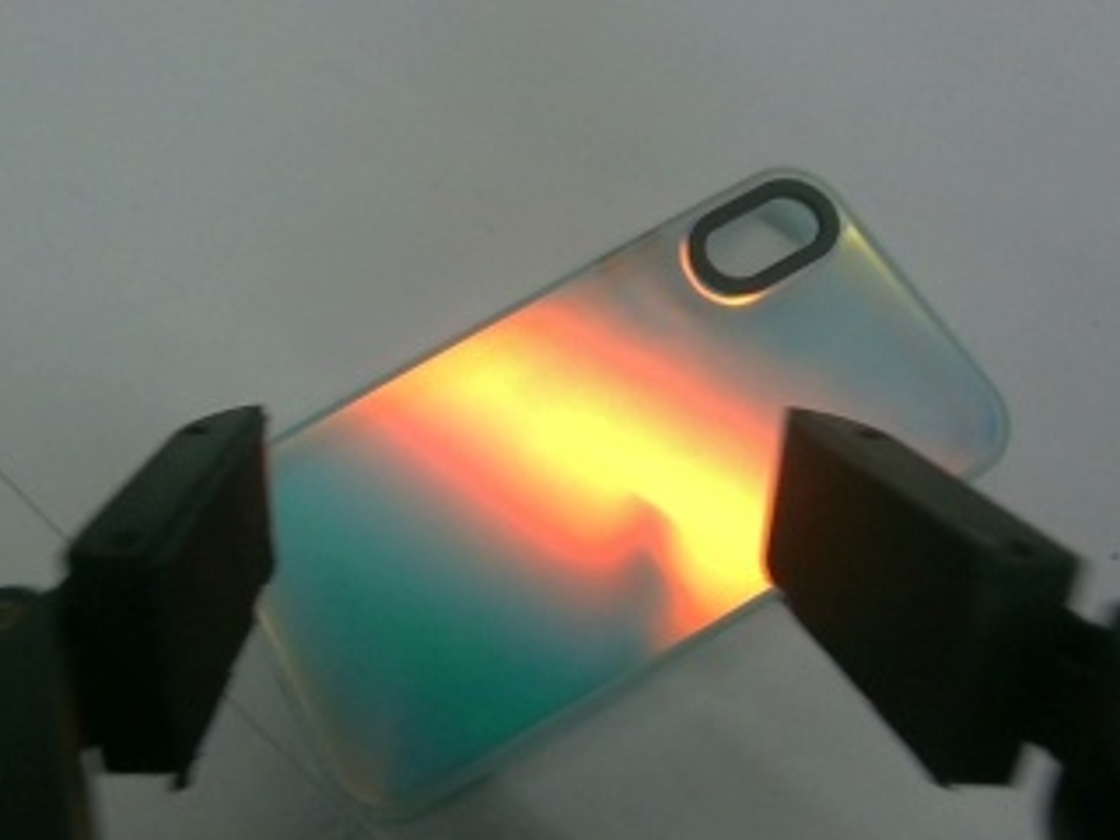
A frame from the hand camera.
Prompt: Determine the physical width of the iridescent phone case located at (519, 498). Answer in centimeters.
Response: Somewhere near 7.6 centimeters.

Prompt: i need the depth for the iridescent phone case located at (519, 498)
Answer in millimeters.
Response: 157 millimeters.

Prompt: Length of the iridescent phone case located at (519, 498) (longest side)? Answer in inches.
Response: close to 6.0 inches

